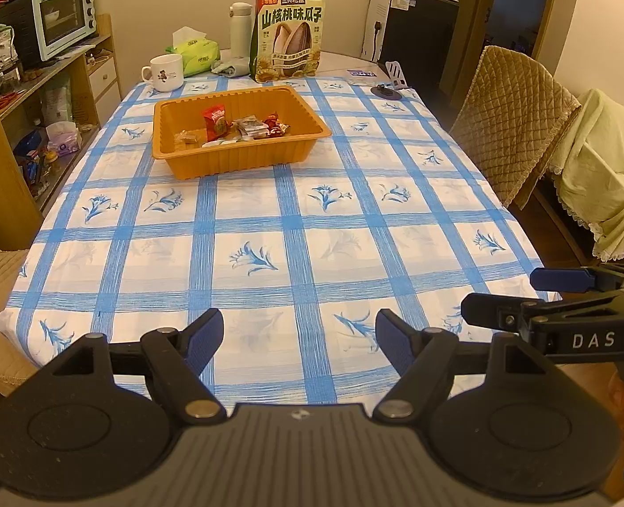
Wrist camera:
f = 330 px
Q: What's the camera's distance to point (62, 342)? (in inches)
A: 11.3
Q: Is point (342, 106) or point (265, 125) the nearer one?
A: point (265, 125)
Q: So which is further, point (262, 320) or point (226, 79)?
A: point (226, 79)
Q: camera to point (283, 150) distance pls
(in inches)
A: 19.7
